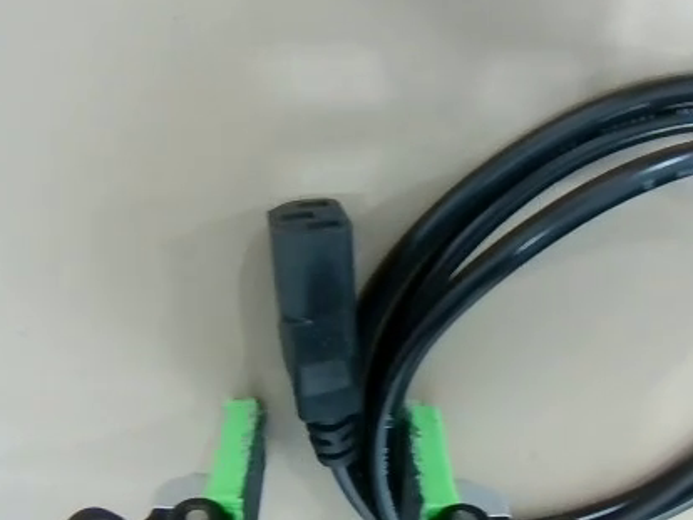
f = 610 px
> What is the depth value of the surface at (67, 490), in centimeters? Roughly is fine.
Around 16 cm
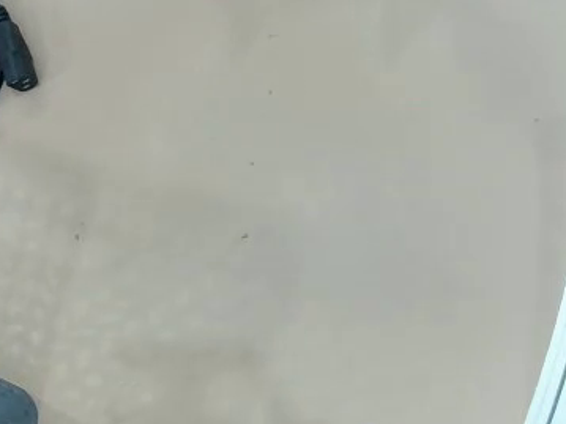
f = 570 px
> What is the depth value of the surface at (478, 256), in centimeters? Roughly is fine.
Around 34 cm
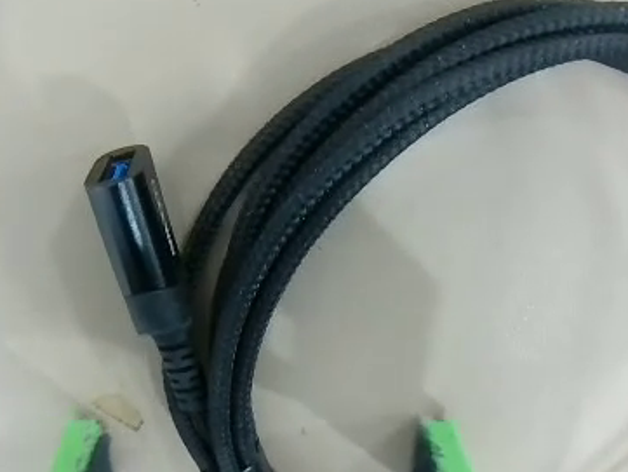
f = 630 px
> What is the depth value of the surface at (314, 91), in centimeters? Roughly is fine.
Around 11 cm
